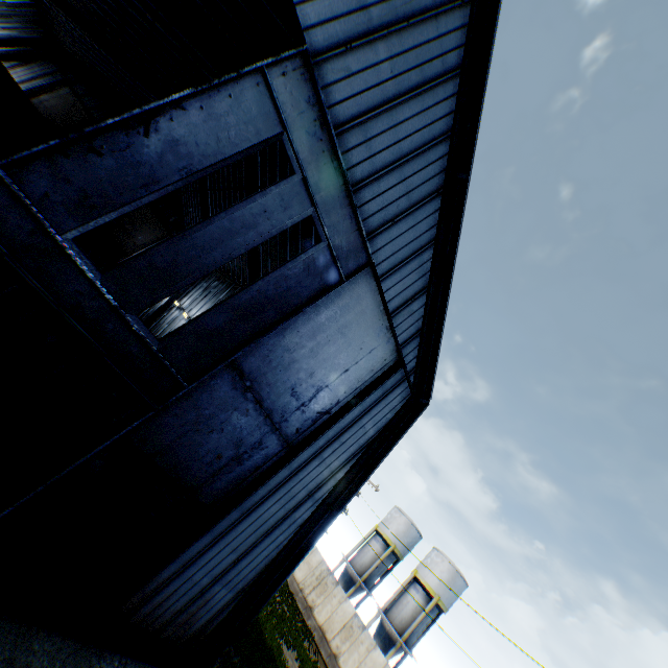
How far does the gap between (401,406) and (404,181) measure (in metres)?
7.30

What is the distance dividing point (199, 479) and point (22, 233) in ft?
20.4

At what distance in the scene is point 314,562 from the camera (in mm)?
30078

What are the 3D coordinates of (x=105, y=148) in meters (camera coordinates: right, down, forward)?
(-3.57, -2.90, 5.23)

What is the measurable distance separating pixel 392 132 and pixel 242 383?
7.11 meters

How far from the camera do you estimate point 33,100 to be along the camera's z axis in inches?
1430

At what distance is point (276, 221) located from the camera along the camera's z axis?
23.2 ft

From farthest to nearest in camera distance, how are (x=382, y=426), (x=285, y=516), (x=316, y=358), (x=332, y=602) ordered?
(x=332, y=602)
(x=382, y=426)
(x=285, y=516)
(x=316, y=358)

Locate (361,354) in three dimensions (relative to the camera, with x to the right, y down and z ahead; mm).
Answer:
(824, 606, 9945)

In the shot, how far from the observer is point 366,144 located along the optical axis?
7852mm

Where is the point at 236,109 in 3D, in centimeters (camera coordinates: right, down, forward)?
(-176, -406, 603)

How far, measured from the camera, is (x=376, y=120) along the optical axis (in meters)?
7.79

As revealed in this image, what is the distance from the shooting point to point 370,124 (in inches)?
305

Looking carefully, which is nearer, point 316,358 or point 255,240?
point 255,240

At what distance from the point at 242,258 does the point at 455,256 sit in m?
20.1

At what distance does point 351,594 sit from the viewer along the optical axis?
110 feet

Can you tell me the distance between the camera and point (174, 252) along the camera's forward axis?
6223 millimetres

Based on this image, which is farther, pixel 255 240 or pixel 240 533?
pixel 240 533

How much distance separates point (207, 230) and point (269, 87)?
2867mm

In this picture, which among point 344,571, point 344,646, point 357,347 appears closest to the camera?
point 357,347

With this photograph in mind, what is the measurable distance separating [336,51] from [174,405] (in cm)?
815

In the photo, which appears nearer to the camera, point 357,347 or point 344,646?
point 357,347

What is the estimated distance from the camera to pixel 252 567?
10.3m
